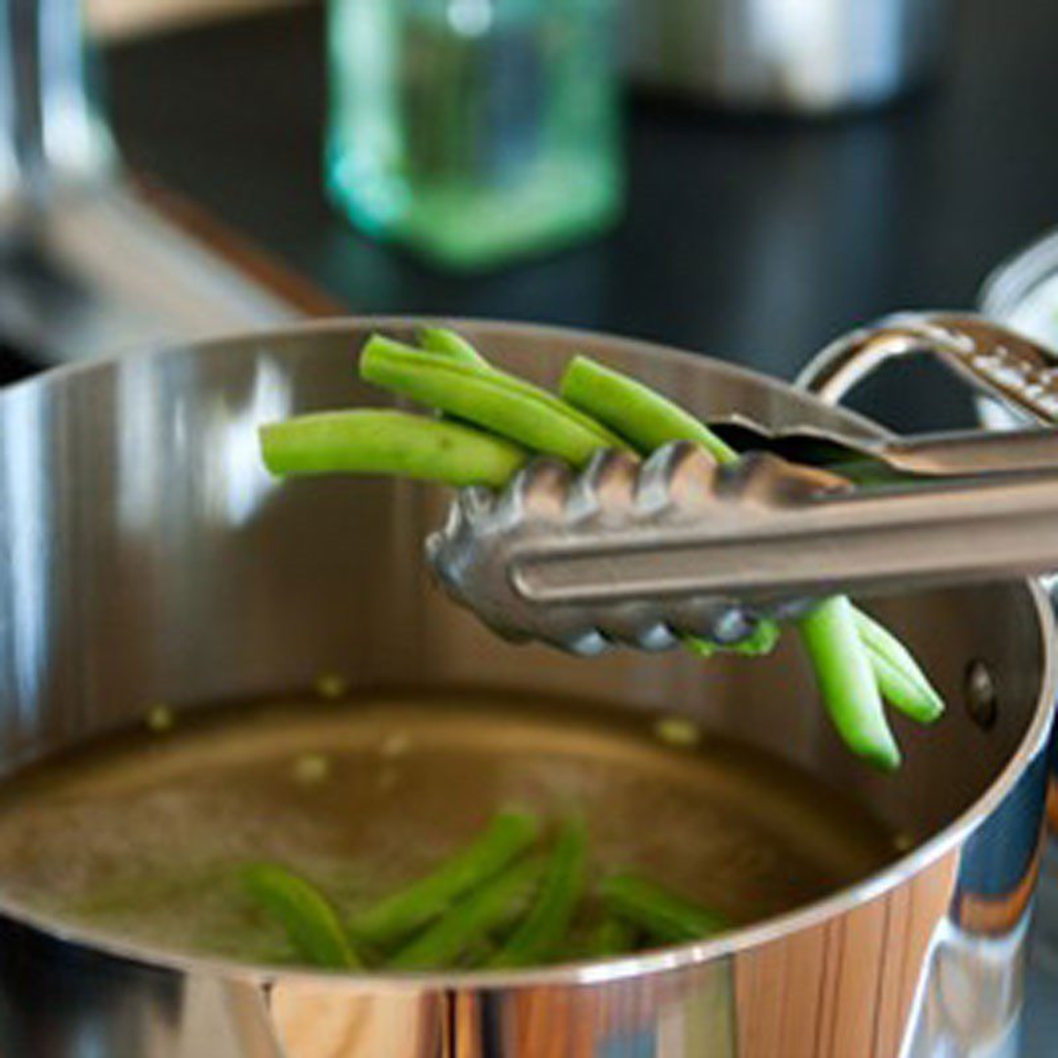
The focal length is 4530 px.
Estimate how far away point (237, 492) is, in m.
0.89
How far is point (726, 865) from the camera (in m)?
0.87
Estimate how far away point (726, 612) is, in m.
0.73
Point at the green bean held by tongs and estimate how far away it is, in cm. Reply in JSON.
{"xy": [574, 439], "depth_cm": 76.3}
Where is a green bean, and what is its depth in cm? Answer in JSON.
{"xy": [835, 619], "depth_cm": 76.6}
